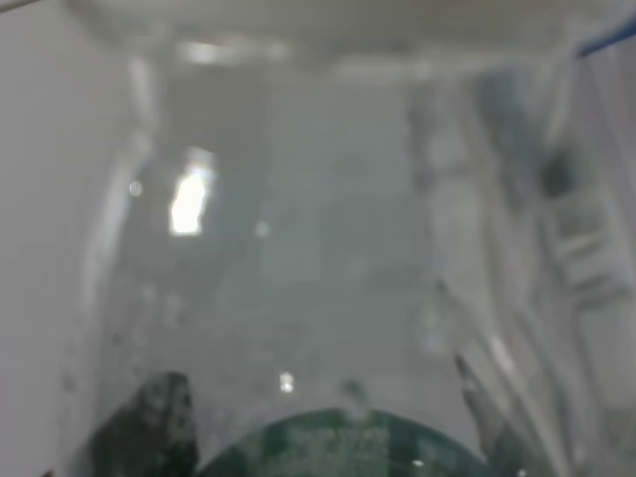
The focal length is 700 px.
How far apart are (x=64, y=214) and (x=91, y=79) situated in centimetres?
6.3

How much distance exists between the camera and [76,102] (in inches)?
12.33

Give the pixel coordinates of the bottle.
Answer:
[339,311]

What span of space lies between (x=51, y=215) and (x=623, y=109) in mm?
253

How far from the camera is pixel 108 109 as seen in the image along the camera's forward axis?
0.31 m

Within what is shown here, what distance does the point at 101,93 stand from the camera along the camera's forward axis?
316 millimetres

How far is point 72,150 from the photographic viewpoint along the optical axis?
30.8 cm

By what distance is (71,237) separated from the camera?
0.30 m

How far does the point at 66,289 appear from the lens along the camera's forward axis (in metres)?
0.30

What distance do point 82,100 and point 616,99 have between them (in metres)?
0.24

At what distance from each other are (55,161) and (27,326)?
0.234ft

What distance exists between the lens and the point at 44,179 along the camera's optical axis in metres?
0.30

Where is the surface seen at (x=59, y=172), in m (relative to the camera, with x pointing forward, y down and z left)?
(0.306, -0.029, 0.111)

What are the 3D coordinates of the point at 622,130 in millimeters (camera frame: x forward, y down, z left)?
(317, -48, -135)

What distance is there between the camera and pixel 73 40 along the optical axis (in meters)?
0.32
